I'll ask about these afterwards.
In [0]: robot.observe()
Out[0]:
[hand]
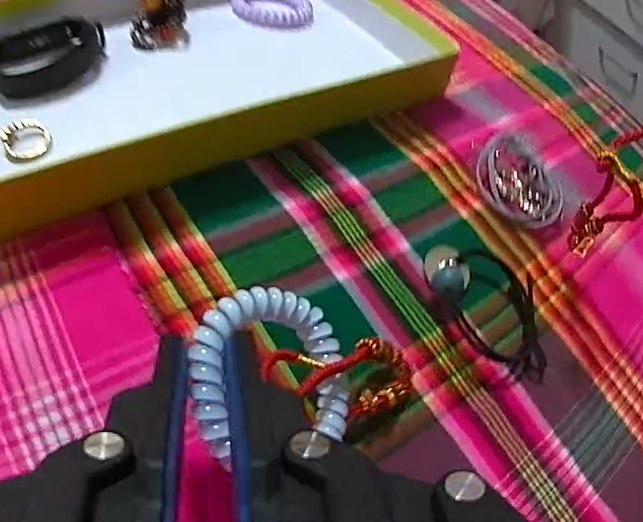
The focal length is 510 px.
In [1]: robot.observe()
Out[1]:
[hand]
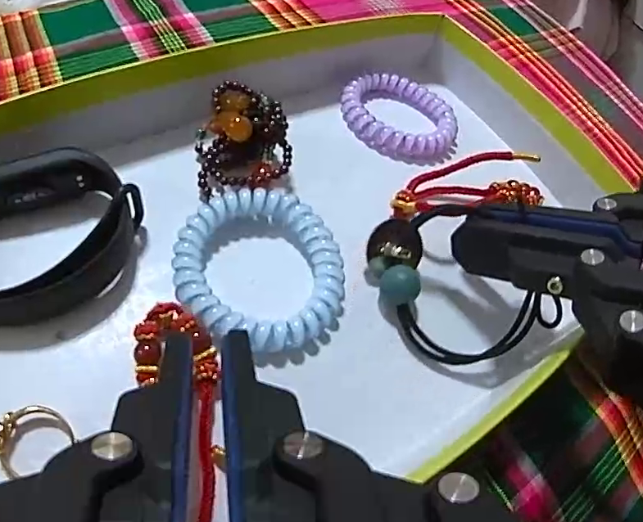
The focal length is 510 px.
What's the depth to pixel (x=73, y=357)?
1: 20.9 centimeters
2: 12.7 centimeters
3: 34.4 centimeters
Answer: 2
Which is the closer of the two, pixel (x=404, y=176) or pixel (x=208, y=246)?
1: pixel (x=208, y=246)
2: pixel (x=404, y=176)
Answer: 1
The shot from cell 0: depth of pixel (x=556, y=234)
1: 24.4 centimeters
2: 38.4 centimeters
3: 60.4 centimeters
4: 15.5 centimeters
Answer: 1
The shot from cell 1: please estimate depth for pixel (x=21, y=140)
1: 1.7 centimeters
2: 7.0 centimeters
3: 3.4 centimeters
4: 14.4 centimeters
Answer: 4
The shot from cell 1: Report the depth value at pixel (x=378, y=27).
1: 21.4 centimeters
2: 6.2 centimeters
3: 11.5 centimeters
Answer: 1
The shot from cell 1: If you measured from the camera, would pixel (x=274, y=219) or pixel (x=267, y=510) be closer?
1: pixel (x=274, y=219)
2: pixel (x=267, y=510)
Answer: 2
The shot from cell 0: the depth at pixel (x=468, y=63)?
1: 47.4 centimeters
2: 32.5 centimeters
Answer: 2
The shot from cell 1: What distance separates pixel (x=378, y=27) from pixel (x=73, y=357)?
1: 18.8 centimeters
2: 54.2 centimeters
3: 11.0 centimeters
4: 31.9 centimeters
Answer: 1
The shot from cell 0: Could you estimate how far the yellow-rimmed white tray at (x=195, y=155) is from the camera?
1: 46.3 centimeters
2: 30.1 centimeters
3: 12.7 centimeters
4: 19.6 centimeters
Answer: 4
